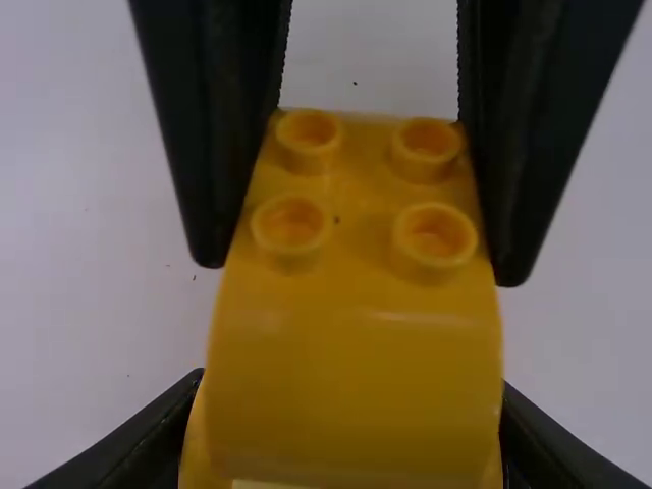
* **sensor-to-studs at (435, 236) distance:** 5.0 centimeters
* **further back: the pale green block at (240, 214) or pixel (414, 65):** Pale green block not visible
* **deeper object, pixel (583, 59) vs pixel (4, 314):** Pixel (4, 314)
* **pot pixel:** Not in this picture
